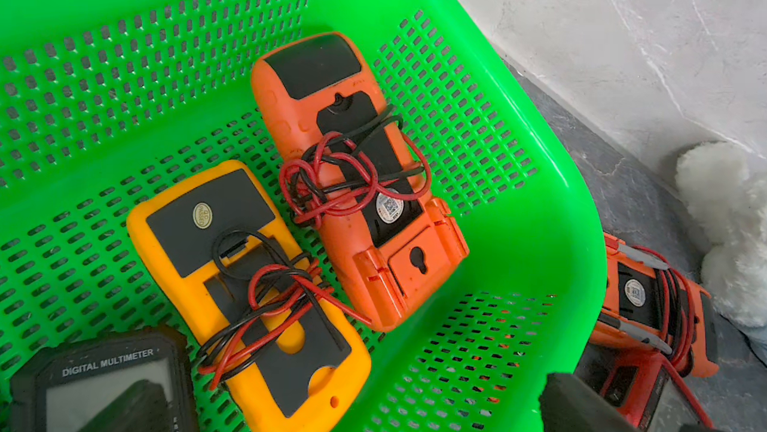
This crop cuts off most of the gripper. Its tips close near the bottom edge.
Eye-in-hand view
Are my finger tips less than 8 inches off from the orange multimeter near (389,231)? Answer yes or no. Yes
Are my finger tips less than 6 inches off from the black multimeter near (74,378)? Answer yes or no. Yes
